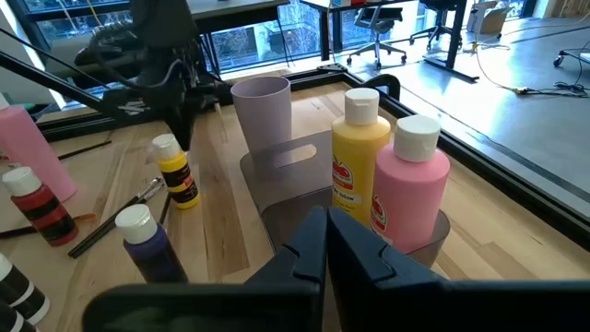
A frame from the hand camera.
**Question:** If the camera panned left, would the tall pink bottle at [412, 167]'s distance from the centre of the view grow?
**Answer:** yes

**Question:** Which way should the tall pink bottle at [412, 167] slide to get farther from the centre of the photo, left or right?
**Answer:** right

**Question:** If I put my fingers on the right side of the tall yellow bottle at [361, 129], from the camera's view, are they between the tall yellow bottle at [361, 129] and the small yellow bottle at [172, 162]?
**Answer:** no

**Question:** Turn this photo 90° to the right: does the tall yellow bottle at [361, 129] end up below or above the cup?
**Answer:** below

**Question:** Should the photographer's focus distance for the cup be set farther or nearer compared with that for the tall yellow bottle at [361, 129]?
**Answer:** farther

**Question:** Assuming they are the same real size, which would fill more of this camera's frame, the cup or the tall yellow bottle at [361, 129]?
**Answer:** the tall yellow bottle

